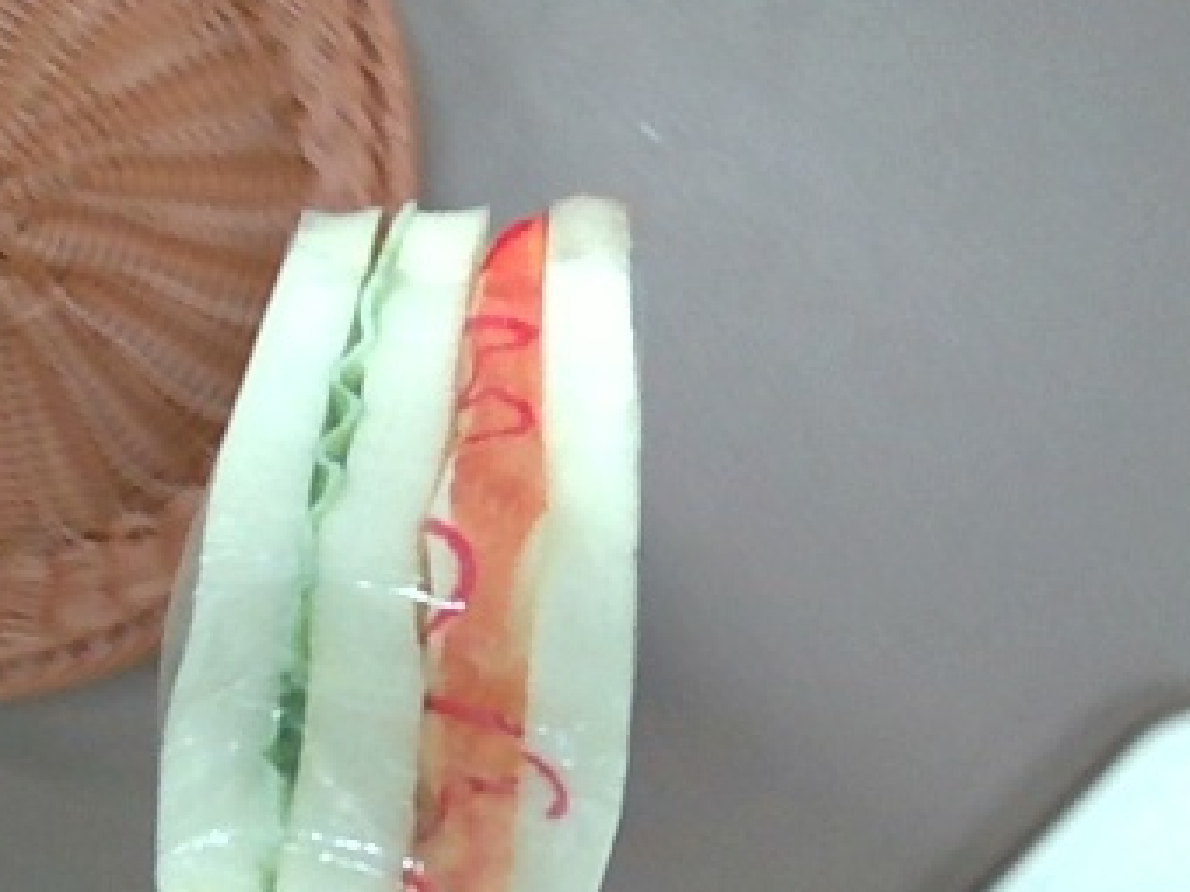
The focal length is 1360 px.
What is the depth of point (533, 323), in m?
0.175
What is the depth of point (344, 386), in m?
0.170
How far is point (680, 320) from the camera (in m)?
0.417
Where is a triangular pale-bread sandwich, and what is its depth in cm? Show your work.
Location: (407, 729)
Opposite edges: (158, 818), (613, 839)
Size in the image = √((613 − 158)² + (839 − 818)²) = 455 px
Actual size ≈ 4.7 cm
Depth = focal length × actual size / size in the image = 1360 × 4.7 / 455 = 14.0 cm
